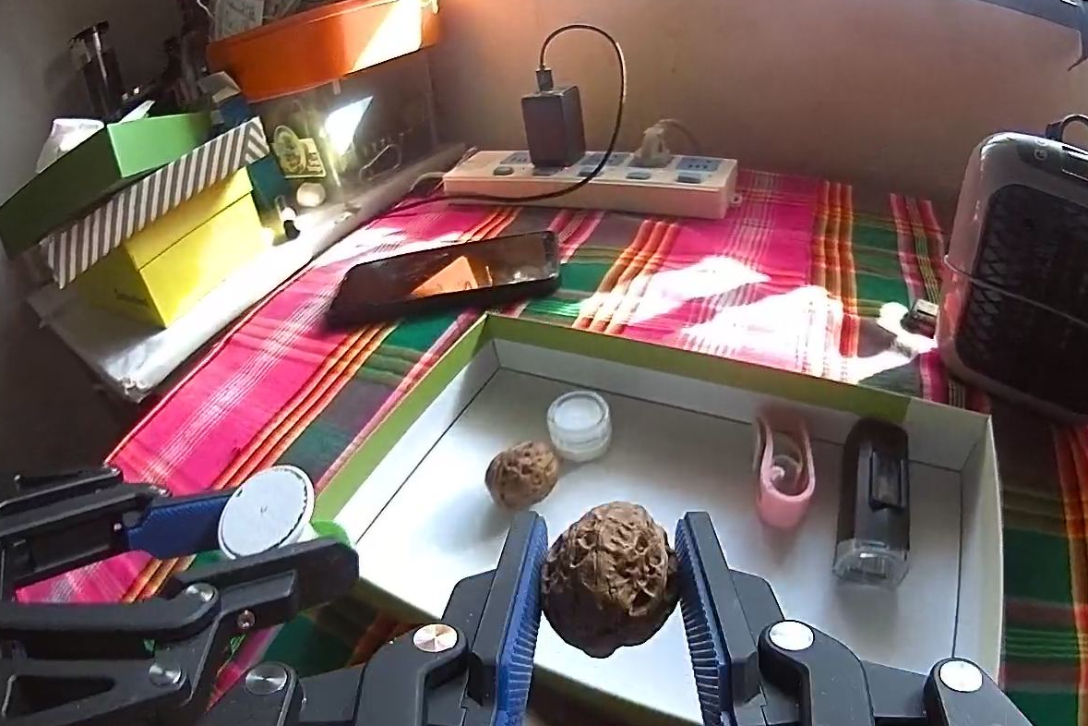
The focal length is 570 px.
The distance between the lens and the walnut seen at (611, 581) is 99 mm.
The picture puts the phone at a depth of 359 mm.
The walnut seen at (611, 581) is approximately 29 mm in width.
